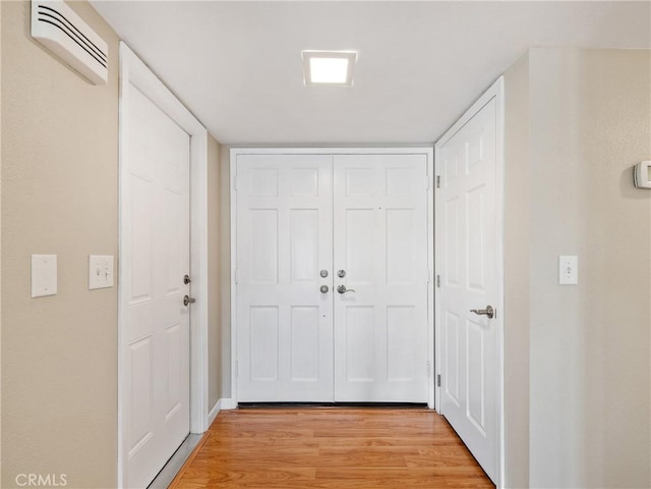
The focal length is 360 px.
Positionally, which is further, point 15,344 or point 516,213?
point 516,213

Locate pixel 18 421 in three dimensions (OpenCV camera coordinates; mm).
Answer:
(-855, 492, 1009)

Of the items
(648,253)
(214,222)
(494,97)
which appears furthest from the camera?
(214,222)

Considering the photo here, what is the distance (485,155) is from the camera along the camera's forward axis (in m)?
2.03

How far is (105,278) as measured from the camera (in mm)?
1400

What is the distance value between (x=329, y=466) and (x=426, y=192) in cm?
209

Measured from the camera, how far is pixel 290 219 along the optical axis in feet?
9.78

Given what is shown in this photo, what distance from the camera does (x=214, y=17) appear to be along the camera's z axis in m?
1.39

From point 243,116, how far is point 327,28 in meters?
1.09

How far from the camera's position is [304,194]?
299cm

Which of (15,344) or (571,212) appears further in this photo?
(571,212)

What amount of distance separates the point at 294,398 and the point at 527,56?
2766mm

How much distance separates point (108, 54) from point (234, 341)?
2174 millimetres

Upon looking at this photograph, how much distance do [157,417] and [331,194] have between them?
1.95 meters

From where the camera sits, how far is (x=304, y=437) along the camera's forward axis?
2.47 metres

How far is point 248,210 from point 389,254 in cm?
121

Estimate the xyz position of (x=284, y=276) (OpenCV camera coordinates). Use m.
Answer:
(-0.34, 0.26, 2.99)

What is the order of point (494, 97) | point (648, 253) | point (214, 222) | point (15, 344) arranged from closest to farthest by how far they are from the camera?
point (15, 344) < point (648, 253) < point (494, 97) < point (214, 222)

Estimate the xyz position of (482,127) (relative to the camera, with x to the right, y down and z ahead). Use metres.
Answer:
(0.90, -0.66, 2.06)

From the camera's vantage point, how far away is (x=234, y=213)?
2969 mm

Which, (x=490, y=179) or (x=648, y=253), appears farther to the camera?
(x=490, y=179)

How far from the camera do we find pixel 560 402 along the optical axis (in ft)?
5.29

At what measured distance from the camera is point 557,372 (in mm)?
1615
